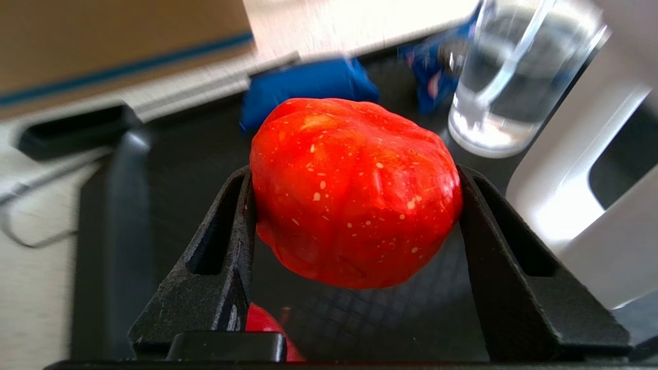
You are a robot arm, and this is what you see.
- Find the distance between the surface at (x=509, y=115) and the camera.
A. 0.233 m B. 0.564 m C. 0.363 m
- A
- how far apart the surface at (x=299, y=86) and the surface at (x=259, y=109)
A. 0.038 m B. 0.018 m
- A
- What's the range from the camera to the surface at (x=287, y=190)?
A. 0.419 m B. 0.042 m C. 0.195 m D. 0.091 m
- D
- What's the depth of the surface at (x=299, y=86) in this frame?
A. 0.157 m B. 0.811 m C. 0.470 m D. 0.272 m
- D
- Which of these two is further from the camera: the surface at (x=577, y=351), the surface at (x=485, y=229)?
A. the surface at (x=577, y=351) B. the surface at (x=485, y=229)
- B
- In this picture, how far from the camera is the surface at (x=259, y=109)?
A. 0.270 m B. 0.107 m C. 0.067 m D. 0.170 m
- A
